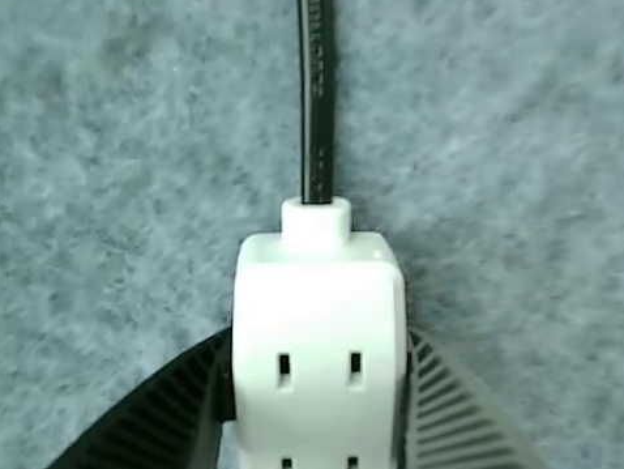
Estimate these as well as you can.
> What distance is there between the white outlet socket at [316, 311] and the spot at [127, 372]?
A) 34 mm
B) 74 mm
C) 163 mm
B
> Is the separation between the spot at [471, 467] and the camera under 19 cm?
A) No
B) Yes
B
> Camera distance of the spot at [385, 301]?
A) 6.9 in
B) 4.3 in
B
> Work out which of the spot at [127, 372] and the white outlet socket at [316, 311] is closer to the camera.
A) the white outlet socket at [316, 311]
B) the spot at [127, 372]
A
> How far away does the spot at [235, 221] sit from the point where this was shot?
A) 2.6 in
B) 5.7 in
B
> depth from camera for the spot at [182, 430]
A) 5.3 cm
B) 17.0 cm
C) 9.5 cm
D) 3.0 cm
C
